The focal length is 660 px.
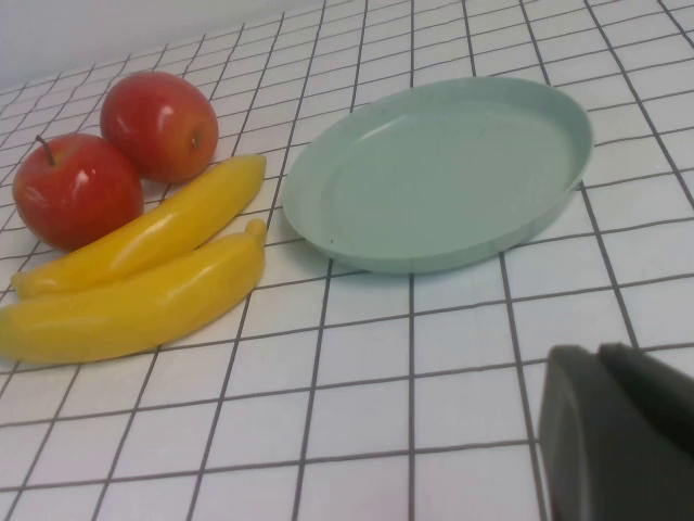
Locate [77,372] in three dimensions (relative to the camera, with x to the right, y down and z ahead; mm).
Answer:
(-152, 56, 379)

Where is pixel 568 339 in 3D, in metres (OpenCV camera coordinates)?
(0.100, 0.029, 0.295)

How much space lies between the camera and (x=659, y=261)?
0.31 metres

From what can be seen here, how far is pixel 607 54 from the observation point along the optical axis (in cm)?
46.0

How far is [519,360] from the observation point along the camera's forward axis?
0.29m

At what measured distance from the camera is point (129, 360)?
0.37 metres

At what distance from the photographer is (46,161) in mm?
422

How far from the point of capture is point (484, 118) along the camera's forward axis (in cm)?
43.8

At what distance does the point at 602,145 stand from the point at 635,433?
1.105 feet

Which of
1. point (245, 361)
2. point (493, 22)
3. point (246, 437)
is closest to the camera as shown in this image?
point (246, 437)

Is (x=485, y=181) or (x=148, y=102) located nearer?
(x=485, y=181)

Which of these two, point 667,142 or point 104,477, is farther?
point 667,142

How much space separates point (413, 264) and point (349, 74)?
27.5cm

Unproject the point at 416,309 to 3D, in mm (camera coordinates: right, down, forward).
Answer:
(37, 18, 336)

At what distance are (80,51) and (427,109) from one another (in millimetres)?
499

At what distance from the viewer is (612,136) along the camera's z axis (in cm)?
39.2

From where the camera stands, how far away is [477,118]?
17.35 inches

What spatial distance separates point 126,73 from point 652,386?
72.7cm

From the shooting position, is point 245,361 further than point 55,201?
No

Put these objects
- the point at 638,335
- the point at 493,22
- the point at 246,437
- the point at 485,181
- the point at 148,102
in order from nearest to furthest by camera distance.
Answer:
the point at 638,335
the point at 246,437
the point at 485,181
the point at 148,102
the point at 493,22

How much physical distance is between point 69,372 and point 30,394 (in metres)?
0.02

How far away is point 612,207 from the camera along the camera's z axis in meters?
0.35

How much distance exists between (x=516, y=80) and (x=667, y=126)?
0.322 feet
